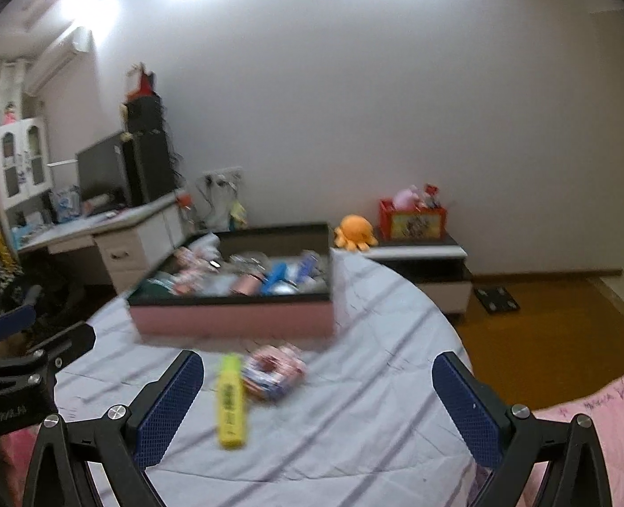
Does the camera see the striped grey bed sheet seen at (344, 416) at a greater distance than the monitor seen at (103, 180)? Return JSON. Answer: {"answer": false}
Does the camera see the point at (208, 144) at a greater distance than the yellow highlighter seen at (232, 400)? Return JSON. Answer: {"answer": true}
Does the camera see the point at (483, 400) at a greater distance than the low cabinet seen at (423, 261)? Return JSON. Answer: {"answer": false}
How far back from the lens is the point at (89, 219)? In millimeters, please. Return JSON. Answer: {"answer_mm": 1244}
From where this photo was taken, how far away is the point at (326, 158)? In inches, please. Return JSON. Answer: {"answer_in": 54}
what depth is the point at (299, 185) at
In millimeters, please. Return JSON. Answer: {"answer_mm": 1445}
